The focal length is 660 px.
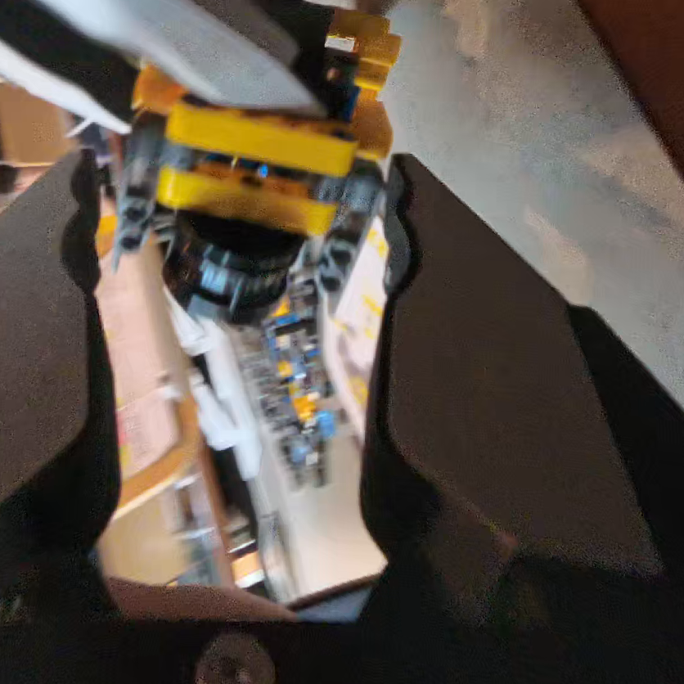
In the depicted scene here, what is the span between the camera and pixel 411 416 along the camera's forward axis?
0.080m

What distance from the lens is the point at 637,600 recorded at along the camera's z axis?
0.069 m

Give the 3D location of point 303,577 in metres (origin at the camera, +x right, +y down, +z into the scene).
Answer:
(-0.041, 0.192, 0.618)

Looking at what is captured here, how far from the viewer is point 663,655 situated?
0.065 m

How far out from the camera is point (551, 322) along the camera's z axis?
0.094m

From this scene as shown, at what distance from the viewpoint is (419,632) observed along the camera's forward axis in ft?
0.195

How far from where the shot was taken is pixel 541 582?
0.069 m

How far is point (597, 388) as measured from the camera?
0.284 ft

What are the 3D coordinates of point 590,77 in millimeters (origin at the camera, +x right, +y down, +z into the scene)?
(43, -48, 117)

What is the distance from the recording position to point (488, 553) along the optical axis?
0.233 feet

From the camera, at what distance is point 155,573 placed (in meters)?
2.118

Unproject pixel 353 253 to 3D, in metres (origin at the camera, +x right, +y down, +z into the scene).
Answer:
(0.001, -0.021, 0.145)
